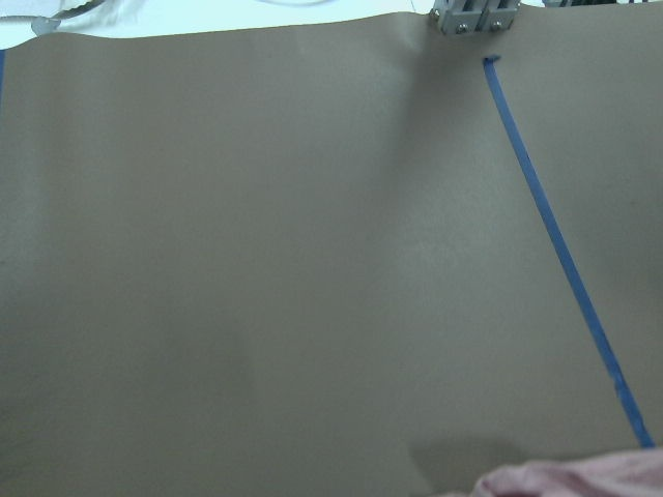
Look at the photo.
I'm trying to tell which is farther from the camera, the spot at pixel 594,161 or the spot at pixel 195,338.
(A) the spot at pixel 594,161
(B) the spot at pixel 195,338
-> A
I wonder if the spot at pixel 378,470 is further away from the camera than the spot at pixel 69,214.
(A) Yes
(B) No
-> B
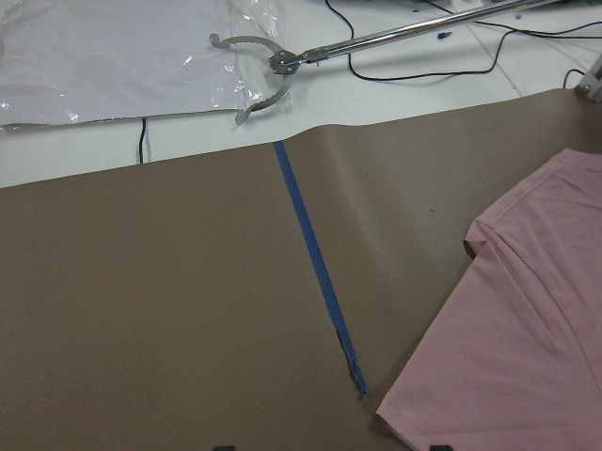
I'm trying to tell which is farther from the camera, the spot at pixel 574,393 or the spot at pixel 358,96.
(A) the spot at pixel 358,96
(B) the spot at pixel 574,393
-> A
I wonder if the spot at pixel 536,149 is further away from the camera than the spot at pixel 523,280.
(A) No
(B) Yes
-> B
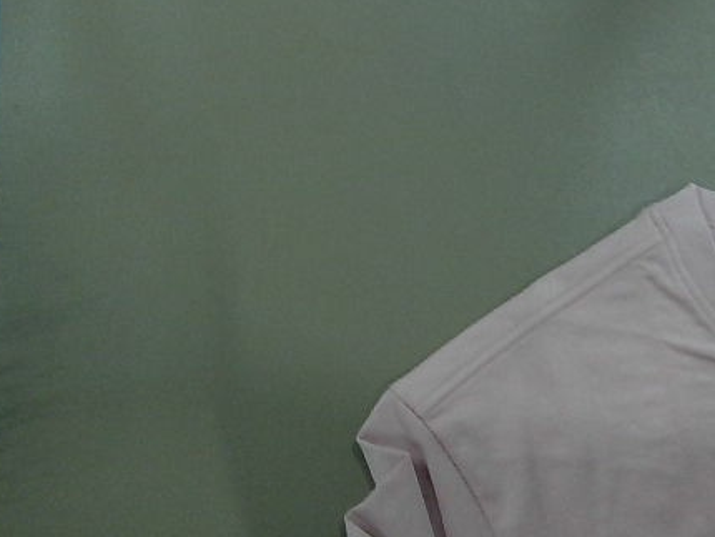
I'm trying to tell which is farther from the camera, the spot at pixel 498,59 or the spot at pixel 271,507.
(A) the spot at pixel 498,59
(B) the spot at pixel 271,507
-> A
